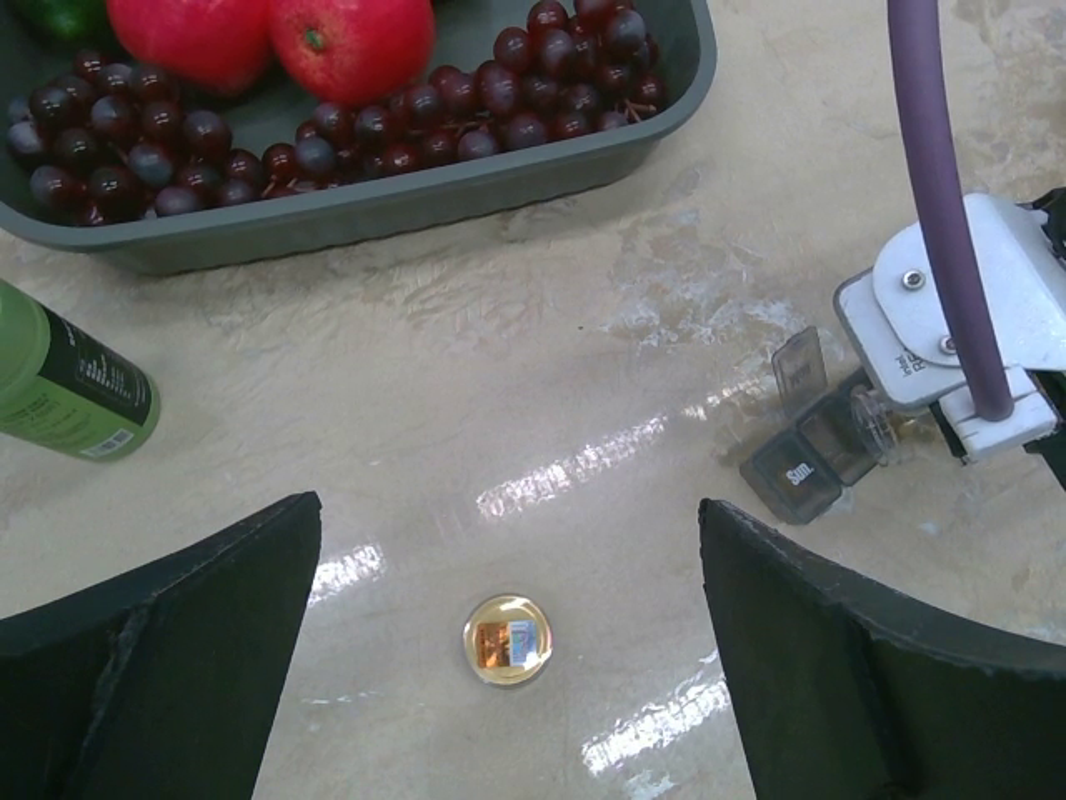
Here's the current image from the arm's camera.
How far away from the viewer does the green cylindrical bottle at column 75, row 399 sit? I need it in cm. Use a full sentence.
From where the picture was taken, the green cylindrical bottle at column 75, row 399 is about 24.9 cm away.

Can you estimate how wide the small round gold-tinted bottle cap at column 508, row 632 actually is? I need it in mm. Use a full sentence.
The breadth of the small round gold-tinted bottle cap at column 508, row 632 is about 36 mm.

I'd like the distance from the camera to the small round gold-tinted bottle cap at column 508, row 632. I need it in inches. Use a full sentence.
From the lens, the small round gold-tinted bottle cap at column 508, row 632 is about 10.9 in away.

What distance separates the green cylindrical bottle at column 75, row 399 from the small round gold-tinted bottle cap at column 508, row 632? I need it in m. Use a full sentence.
Measured in 3D, the distance from the green cylindrical bottle at column 75, row 399 to the small round gold-tinted bottle cap at column 508, row 632 is 0.195 m.

